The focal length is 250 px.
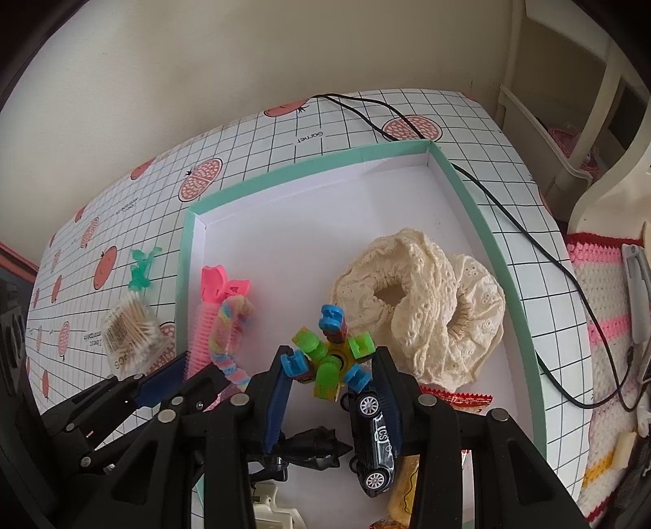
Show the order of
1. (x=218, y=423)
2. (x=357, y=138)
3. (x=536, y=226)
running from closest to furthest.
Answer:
1. (x=218, y=423)
2. (x=536, y=226)
3. (x=357, y=138)

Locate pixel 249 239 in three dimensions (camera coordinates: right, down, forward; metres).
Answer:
(-0.070, -0.041, 0.207)

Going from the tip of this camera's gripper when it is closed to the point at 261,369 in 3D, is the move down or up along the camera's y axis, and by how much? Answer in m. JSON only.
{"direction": "down", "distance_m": 0.022}

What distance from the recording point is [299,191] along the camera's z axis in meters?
0.21

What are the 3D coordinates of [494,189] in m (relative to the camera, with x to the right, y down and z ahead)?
(0.154, -0.091, 0.183)

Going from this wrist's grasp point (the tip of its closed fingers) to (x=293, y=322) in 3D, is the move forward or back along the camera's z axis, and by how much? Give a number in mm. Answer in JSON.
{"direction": "forward", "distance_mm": 44}

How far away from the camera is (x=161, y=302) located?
0.683 feet

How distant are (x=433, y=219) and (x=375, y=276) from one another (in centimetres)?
8.0

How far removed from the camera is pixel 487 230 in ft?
0.46

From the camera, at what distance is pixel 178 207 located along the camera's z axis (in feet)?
0.83

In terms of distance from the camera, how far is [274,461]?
118 mm

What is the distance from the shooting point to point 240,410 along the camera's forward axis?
2.80 inches

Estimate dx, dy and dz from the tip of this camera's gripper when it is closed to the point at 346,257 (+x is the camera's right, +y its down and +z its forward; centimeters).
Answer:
(1.1, -5.8, 5.4)

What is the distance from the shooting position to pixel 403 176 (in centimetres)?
20.0

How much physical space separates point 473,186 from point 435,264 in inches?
5.24

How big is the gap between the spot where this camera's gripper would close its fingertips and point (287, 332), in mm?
53

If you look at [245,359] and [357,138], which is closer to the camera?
[245,359]

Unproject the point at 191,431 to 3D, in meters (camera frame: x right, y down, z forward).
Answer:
(-0.045, 0.048, 0.063)

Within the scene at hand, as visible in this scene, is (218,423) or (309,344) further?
(309,344)

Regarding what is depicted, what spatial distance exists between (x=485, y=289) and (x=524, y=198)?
0.455 feet

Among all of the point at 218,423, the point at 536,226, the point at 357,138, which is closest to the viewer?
the point at 218,423

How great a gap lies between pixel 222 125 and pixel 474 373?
426 mm

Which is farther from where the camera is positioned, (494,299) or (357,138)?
(357,138)

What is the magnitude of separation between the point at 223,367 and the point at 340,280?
0.09 m

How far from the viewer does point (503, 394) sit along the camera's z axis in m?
0.13

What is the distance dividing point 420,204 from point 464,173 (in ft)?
0.18

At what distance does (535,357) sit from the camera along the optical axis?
106 mm
